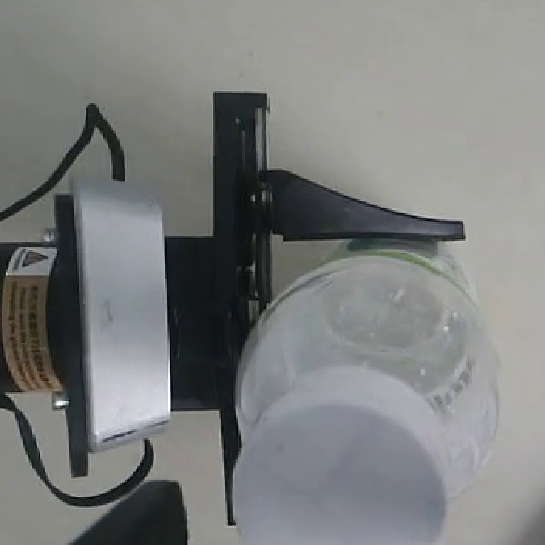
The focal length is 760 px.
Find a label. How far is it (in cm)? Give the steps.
Location: (30, 269)
Edges: (27, 247), (33, 390)
Size in pixels = sqrt((33 - 27)^2 + (390 - 247)^2) = 143 px
Actual size ≈ 5.2 cm
Depth = focal length * actual size / size in pixels = 760 * 5.2 / 143 = 27.6 cm
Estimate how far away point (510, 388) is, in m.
0.341
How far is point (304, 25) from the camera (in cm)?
41.0
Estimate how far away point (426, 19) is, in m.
0.388
